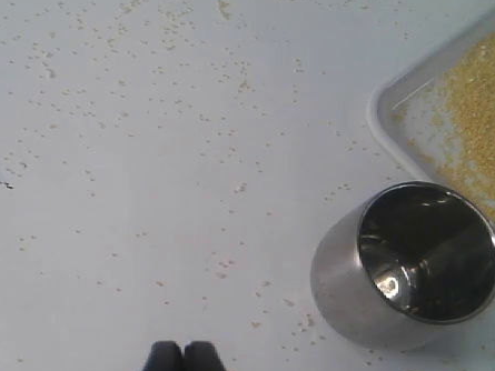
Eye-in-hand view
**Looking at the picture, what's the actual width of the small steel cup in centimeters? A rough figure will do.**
Maybe 9 cm.

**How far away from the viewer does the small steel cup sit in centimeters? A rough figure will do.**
31 cm.

